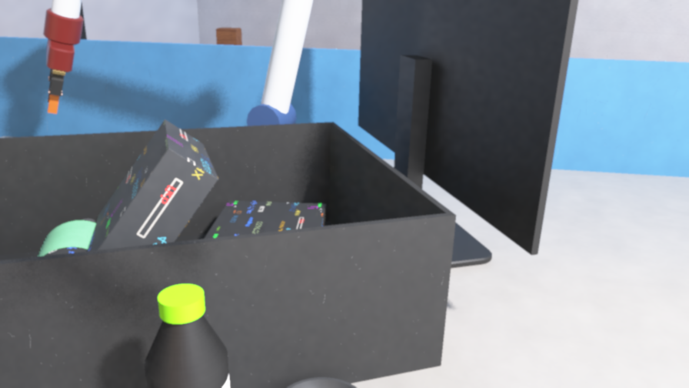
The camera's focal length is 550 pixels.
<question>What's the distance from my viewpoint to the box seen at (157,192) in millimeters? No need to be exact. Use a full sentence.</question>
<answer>The distance between the lens and the box seen at (157,192) is 542 mm.</answer>
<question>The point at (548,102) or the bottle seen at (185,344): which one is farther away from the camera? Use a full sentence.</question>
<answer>From the camera's viewpoint, the farther of the point at (548,102) and the bottle seen at (185,344) is the point at (548,102).</answer>
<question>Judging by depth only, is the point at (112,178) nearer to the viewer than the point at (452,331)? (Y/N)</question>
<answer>N</answer>
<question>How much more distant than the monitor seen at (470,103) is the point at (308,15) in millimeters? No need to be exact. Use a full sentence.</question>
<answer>Compared with the monitor seen at (470,103), the point at (308,15) is farther from the lens by 199 mm.</answer>
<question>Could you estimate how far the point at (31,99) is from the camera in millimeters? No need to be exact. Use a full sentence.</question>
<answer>The depth of the point at (31,99) is 1351 mm.</answer>
